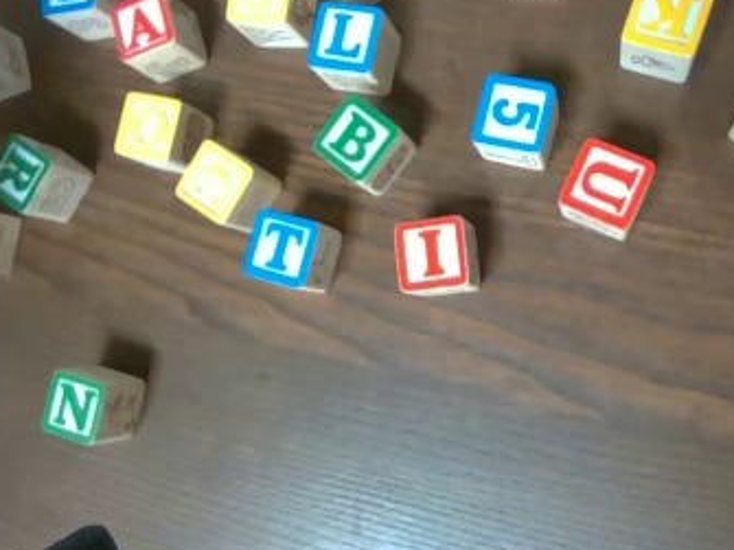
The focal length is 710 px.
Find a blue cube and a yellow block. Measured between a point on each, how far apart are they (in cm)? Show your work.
Blue cube: pixel (515, 121), depth ≈ 29.3 cm
Yellow block: pixel (671, 9), depth ≈ 28.3 cm
Offset in the image plane ≈ 7.5 cm
Depth offset = 29.3 - 28.3 = 1.0 cm
Straight-line distance = √(offset in the image plane² + depth offset²) = √(7.5² + 1.0²) = 7.6 cm
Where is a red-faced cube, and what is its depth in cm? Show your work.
Position in the image: (612, 174)
Opposite edges: (590, 226), (620, 150)
Apparent span = √((620 - 590)² + (226 - 150)²) = 82 px
Physical span ≈ 3.2 cm
Depth = focal length × physical span / apparent span = 710 × 3.2 / 82 = 27.7 cm
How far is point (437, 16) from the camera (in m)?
0.334
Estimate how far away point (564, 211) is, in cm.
30.6
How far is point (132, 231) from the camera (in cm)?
36.1
